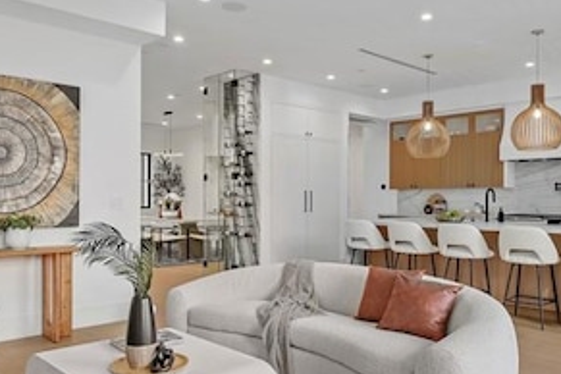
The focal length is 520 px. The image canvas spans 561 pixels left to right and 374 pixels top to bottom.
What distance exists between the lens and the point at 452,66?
6756mm

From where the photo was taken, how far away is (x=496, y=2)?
14.8ft

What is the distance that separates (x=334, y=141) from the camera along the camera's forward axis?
26.8ft

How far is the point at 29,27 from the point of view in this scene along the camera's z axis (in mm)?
4395

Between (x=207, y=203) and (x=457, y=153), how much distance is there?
425 centimetres

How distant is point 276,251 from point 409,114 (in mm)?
3500

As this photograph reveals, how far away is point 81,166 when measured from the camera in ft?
15.4

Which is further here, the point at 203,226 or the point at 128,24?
the point at 203,226

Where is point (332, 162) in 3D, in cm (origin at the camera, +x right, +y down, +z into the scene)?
(83, -37, 812)

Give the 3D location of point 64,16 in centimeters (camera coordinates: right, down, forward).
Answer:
(-170, -134, 421)

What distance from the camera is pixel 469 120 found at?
808 cm

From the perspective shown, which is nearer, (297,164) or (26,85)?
(26,85)

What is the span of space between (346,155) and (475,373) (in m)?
6.27

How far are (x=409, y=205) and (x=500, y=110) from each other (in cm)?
232

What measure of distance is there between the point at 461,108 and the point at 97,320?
609 cm

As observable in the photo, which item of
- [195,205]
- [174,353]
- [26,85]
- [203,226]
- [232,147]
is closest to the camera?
[174,353]

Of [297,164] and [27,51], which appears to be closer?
[27,51]

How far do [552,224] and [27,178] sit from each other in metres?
4.76

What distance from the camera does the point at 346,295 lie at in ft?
11.6

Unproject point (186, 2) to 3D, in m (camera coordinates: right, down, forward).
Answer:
(-0.82, -1.60, 4.62)

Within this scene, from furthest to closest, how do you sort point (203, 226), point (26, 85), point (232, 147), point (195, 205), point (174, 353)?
1. point (195, 205)
2. point (203, 226)
3. point (232, 147)
4. point (26, 85)
5. point (174, 353)

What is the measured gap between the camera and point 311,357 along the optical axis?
9.80 ft

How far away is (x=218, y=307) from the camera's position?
3569 mm
